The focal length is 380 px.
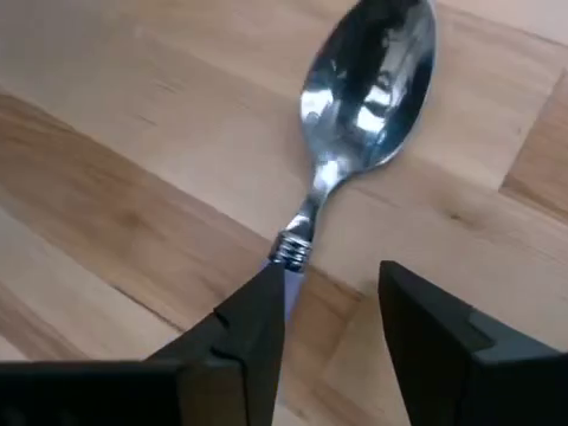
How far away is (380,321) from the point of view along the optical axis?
114 millimetres

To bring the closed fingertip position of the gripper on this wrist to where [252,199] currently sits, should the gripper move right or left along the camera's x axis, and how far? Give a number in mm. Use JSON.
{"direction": "left", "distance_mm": 25}

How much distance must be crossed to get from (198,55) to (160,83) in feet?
0.06

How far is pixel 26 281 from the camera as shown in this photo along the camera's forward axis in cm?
15.4

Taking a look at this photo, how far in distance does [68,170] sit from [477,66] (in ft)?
0.48

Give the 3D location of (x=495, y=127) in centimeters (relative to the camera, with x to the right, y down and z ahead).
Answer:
(6.0, -2.4, 10.7)

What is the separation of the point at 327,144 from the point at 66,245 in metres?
0.11

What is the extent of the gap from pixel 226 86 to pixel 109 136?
0.162ft

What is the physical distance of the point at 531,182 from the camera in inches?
4.07

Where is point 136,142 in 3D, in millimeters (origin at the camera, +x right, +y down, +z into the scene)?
(-53, -26, 141)

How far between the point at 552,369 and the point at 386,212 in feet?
0.24

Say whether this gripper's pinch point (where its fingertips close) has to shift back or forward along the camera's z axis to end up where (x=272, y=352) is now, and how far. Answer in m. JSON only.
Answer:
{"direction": "back", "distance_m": 0.028}

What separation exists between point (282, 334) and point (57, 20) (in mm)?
152

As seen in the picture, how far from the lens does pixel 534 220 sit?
0.337 feet

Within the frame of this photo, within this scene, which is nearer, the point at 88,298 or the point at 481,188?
the point at 481,188

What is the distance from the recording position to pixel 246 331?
0.07 m

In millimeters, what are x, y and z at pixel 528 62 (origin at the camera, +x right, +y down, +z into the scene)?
(69, -42, 105)

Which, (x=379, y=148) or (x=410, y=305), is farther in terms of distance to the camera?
(x=379, y=148)

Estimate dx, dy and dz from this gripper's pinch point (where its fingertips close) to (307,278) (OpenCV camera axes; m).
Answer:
(-0.007, 0.002, 0.012)

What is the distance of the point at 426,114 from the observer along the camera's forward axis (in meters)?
0.11

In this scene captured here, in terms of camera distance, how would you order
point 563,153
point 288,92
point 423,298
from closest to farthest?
point 423,298, point 563,153, point 288,92

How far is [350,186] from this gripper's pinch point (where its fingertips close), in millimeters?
29

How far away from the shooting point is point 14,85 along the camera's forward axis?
16.0 centimetres

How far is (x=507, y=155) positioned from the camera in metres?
0.10

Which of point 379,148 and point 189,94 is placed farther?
point 189,94

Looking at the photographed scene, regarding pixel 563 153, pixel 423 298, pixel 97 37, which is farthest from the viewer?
pixel 97 37

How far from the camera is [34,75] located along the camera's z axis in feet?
0.52
